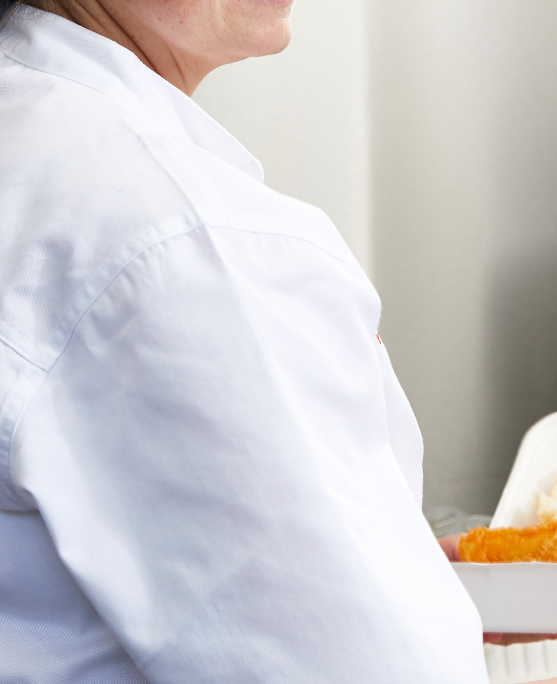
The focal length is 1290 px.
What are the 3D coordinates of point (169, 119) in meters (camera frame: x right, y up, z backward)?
(-0.06, 0.12, -0.69)

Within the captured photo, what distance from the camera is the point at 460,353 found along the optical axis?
57.1 inches

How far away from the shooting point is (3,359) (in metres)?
0.60

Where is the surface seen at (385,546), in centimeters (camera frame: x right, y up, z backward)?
(5, -9, -61)

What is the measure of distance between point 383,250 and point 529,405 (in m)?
0.25

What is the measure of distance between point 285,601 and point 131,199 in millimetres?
194

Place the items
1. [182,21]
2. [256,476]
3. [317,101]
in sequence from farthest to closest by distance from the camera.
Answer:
[317,101], [182,21], [256,476]

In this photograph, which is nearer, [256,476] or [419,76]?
[256,476]

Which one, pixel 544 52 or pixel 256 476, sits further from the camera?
pixel 544 52

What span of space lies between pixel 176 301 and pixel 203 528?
0.33 feet

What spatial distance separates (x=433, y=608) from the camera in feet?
2.02

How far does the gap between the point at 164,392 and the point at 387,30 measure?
0.90m

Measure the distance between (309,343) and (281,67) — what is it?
815 millimetres

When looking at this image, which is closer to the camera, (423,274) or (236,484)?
(236,484)

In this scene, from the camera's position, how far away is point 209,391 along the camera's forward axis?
1.87 ft

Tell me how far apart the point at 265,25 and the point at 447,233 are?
693 millimetres

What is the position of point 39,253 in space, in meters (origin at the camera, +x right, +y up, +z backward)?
(-0.11, 0.04, -0.60)

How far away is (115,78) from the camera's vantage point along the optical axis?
0.68m

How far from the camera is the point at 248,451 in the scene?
1.88 feet

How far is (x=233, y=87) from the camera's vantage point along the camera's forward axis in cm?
135

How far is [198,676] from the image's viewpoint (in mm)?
591

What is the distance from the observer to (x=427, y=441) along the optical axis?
57.5 inches

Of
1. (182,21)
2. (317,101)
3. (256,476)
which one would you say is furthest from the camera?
(317,101)
